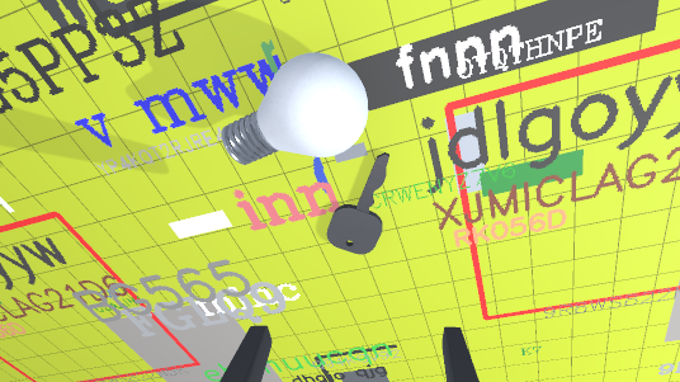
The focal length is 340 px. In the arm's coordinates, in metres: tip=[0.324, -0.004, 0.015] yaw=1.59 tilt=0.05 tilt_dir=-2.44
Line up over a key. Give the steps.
Key: at (359, 216)
Spot straight below the gripper: (370, 228)
Error right in the picture ≈ -0.005 m
Error up in the picture ≈ 0.008 m
Picture right, in the arm's axes = (cos(yaw), sin(yaw)) = (cos(1.59), sin(1.59)) = (-0.019, 1.000)
Picture up, in the arm's axes = (-sin(yaw), cos(yaw)) = (-1.000, -0.019)
Move = error right × picture right + error up × picture up = -0.005 × (-0.019, 1.000) + 0.008 × (-1.000, -0.019) = (-0.008, -0.005) m
New position = tip + move = (0.324, -0.004) + (-0.008, -0.005) = (0.316, -0.009) m
Length of the move = √((-0.008)² + (-0.005)²) = 0.009 m
Lined up already (within 0.02 m)? 0.009 < 0.02, so yes
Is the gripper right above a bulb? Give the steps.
Bulb: at (302, 112)
Spot straight below the gripper: (370, 228)
Error right in the picture ≈ -0.018 m
Error up in the picture ≈ 0.067 m
Picture right, in the arm's axes = (cos(yaw), sin(yaw)) = (cos(1.59), sin(1.59)) = (-0.019, 1.000)
Picture up, in the arm's axes = (-sin(yaw), cos(yaw)) = (-1.000, -0.019)
Move = error right × picture right + error up × picture up = -0.018 × (-0.019, 1.000) + 0.067 × (-1.000, -0.019) = (-0.067, -0.019) m
New position = tip + move = (0.324, -0.004) + (-0.067, -0.019) = (0.257, -0.023) m
Length of the move = √((-0.067)² + (-0.019)²) = 0.070 m
Lined up (within 0.02 m)? 0.070 ≥ 0.02, so no
